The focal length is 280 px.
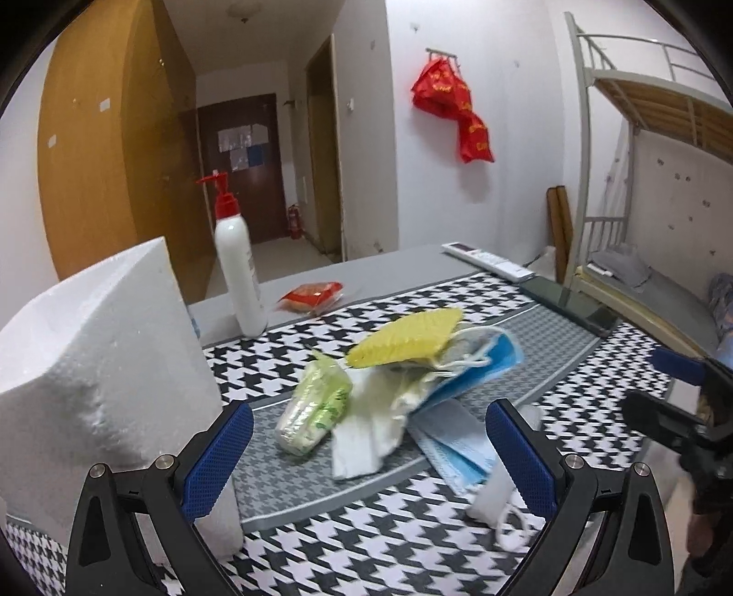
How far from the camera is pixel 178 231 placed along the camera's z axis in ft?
5.455

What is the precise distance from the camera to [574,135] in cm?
142.6

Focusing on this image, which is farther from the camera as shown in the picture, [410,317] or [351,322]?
[351,322]

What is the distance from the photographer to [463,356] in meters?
0.171

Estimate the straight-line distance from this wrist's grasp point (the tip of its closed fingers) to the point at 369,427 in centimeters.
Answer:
9.7

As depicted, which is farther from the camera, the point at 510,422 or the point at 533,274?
the point at 533,274

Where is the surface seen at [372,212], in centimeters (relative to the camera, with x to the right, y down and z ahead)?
(2.1, -63.3, 159.1)

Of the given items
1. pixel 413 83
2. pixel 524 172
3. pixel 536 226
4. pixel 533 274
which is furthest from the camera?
pixel 536 226

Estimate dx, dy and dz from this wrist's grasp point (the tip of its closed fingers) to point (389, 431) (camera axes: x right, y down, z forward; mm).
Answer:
(15, 44, 58)

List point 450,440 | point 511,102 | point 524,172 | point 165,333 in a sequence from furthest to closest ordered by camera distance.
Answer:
point 524,172 > point 511,102 > point 450,440 > point 165,333

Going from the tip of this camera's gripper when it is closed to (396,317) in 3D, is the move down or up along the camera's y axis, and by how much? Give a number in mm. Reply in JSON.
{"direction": "up", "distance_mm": 38}

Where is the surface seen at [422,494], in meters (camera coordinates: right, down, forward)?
(0.036, 0.118, 0.162)

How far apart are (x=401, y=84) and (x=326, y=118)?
1.525 meters

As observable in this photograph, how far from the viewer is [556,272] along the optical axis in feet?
6.111

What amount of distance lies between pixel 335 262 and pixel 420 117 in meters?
1.687

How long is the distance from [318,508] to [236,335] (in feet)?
0.830

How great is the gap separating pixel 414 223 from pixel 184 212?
187.6 cm

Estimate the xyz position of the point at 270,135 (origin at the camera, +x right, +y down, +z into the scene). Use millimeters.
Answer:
(-1260, -2367, 2904)

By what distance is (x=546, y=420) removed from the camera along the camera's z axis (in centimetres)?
19.8

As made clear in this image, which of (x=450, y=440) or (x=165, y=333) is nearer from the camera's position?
(x=165, y=333)

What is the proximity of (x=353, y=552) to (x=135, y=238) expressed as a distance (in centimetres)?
143.2

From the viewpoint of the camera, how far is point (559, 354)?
267mm

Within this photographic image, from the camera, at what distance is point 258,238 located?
3.506 m

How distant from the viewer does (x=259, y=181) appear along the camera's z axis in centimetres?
315.3

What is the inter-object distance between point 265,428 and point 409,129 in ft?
4.548

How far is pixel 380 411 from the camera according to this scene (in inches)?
8.70

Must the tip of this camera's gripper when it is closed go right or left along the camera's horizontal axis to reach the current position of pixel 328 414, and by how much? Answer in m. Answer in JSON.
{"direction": "left", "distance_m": 0.030}
